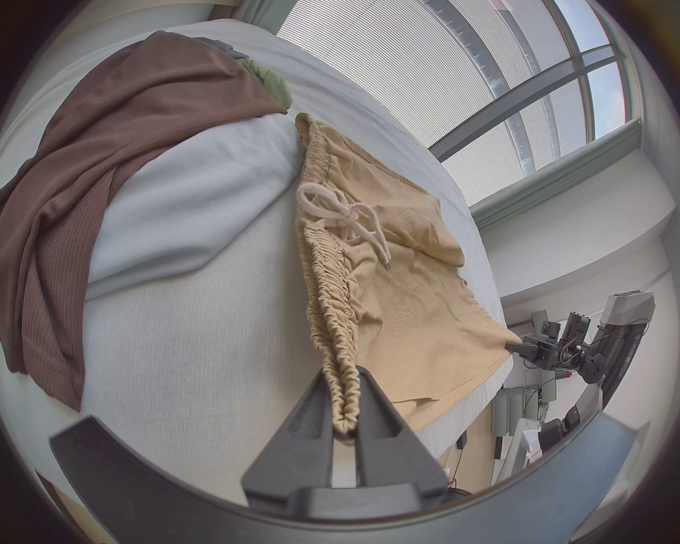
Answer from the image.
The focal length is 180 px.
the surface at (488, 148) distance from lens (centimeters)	100
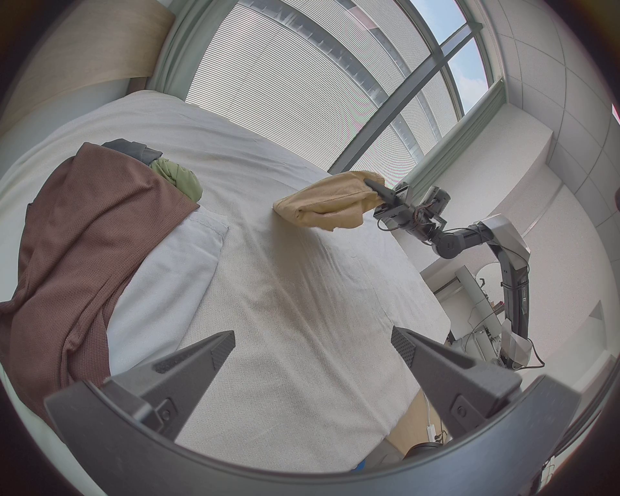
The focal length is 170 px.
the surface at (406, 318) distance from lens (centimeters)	52
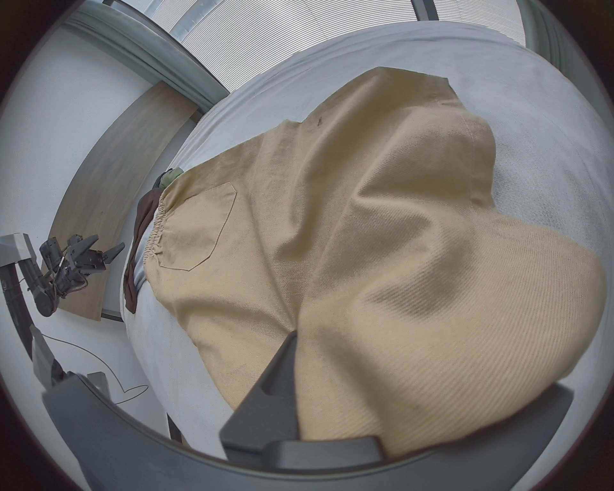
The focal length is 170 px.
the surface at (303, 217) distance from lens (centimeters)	14
